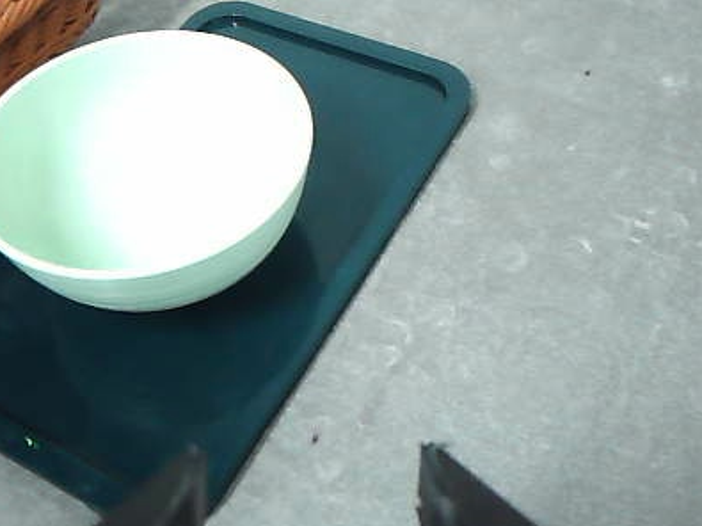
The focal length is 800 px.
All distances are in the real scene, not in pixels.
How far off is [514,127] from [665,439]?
0.166 m

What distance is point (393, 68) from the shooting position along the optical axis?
1.356 ft

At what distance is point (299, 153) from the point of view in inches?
12.12

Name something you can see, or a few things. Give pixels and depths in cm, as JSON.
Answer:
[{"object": "table", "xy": [651, 212], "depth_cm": 36.0}]

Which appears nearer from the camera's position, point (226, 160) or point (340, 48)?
point (226, 160)

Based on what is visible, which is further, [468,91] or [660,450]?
[468,91]

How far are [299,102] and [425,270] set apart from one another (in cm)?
8.9

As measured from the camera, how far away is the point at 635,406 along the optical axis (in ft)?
1.001

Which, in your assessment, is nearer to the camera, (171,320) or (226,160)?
(171,320)

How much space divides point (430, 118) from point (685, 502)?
20.3 cm

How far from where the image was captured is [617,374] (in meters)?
0.313

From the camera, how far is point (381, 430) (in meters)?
0.300

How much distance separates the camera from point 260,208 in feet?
1.129

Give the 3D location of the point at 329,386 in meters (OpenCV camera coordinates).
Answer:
(-0.008, 0.048, 0.312)

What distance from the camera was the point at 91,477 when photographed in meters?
0.282

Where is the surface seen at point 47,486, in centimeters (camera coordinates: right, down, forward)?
(-11.1, 8.2, 28.9)

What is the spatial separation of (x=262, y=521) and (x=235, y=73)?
183mm

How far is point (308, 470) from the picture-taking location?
0.957 ft
